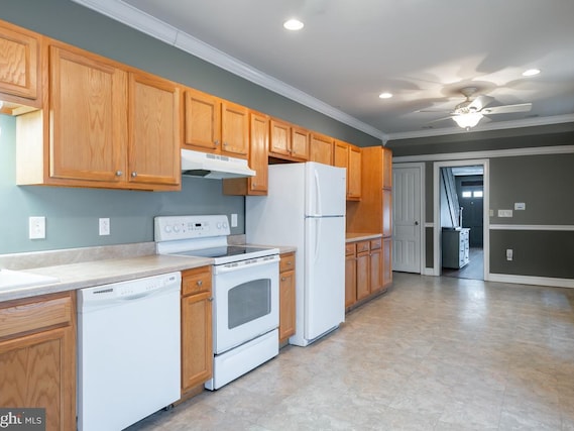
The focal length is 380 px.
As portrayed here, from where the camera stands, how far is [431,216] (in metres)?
7.00

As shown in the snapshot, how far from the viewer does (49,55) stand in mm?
1983

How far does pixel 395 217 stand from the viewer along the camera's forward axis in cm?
738

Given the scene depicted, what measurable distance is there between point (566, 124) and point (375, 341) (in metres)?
4.71

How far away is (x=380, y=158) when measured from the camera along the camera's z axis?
17.3 ft

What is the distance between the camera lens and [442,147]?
6706 mm

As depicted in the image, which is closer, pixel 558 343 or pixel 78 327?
pixel 78 327

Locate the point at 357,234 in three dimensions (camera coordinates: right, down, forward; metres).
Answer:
(0.96, 0.26, 5.11)

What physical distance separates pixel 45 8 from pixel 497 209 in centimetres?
657

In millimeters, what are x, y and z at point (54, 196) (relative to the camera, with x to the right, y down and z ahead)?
(-1386, -115, 2320)

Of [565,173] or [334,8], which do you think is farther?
[565,173]

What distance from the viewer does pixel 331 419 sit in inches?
88.2

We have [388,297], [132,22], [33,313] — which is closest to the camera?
[33,313]

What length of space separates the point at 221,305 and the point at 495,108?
360cm

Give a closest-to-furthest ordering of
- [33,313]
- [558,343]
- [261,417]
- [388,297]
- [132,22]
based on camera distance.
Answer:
[33,313] < [261,417] < [132,22] < [558,343] < [388,297]

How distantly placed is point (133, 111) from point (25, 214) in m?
0.85

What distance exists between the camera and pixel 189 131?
2.77 metres

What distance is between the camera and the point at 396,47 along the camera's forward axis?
10.8 feet

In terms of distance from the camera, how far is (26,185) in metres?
2.16

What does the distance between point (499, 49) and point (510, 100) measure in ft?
6.06

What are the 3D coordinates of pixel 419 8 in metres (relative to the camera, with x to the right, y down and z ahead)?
(0.93, -1.46, 2.66)

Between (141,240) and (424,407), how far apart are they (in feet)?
7.29

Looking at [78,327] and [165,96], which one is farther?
[165,96]
